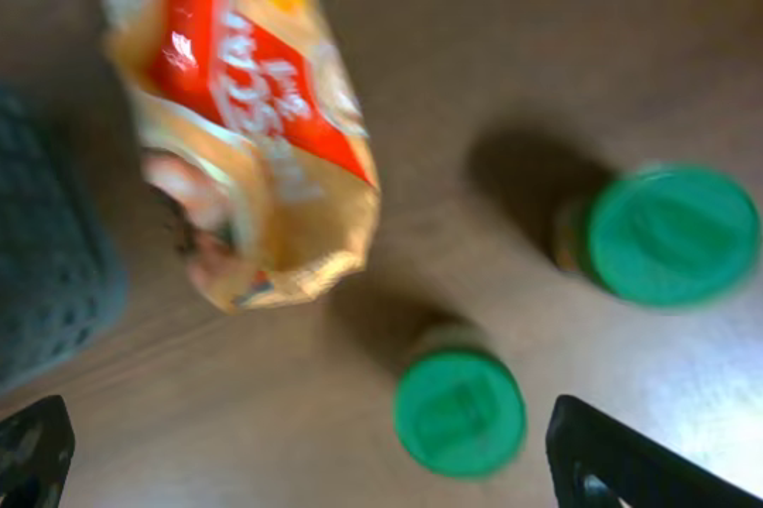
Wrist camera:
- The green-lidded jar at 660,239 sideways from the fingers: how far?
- Right by 15.3 cm
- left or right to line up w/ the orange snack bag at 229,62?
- Left
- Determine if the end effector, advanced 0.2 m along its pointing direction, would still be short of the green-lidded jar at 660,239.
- Nope
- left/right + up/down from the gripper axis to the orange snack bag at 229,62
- Left by 4.1 cm, then up by 6.3 cm
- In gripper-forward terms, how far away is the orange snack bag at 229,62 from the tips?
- 16.1 cm
